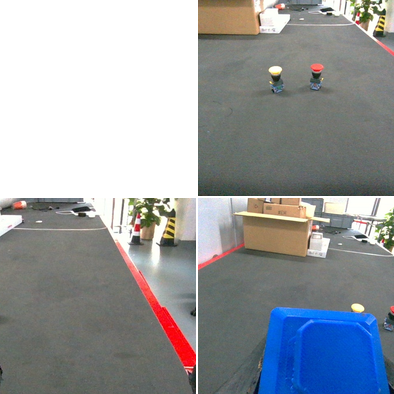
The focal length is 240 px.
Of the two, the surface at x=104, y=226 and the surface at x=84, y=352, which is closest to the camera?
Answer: the surface at x=84, y=352
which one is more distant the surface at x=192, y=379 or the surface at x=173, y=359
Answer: the surface at x=173, y=359
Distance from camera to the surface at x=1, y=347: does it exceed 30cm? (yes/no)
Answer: yes
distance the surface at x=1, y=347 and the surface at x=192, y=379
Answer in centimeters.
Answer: approx. 40.4cm
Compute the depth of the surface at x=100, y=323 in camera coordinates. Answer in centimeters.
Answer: approx. 54.1cm
